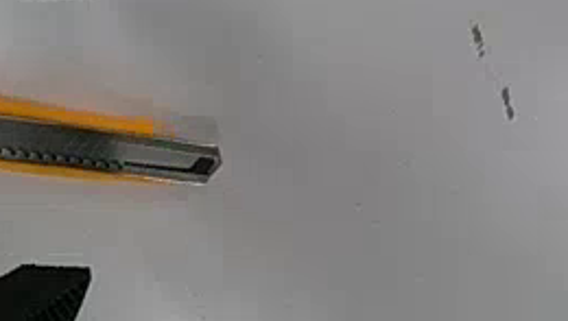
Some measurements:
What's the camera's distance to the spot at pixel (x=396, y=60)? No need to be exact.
Around 0.23 metres.
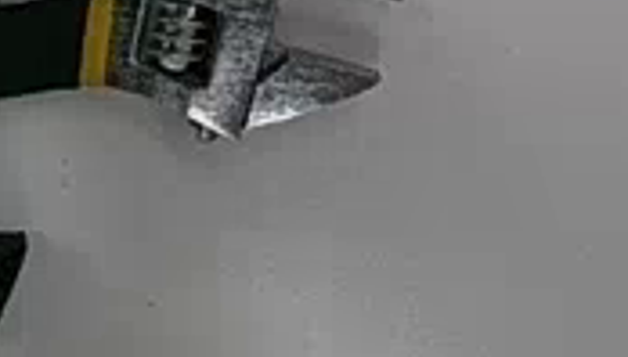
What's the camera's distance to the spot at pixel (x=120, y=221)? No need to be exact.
Around 0.18 metres.
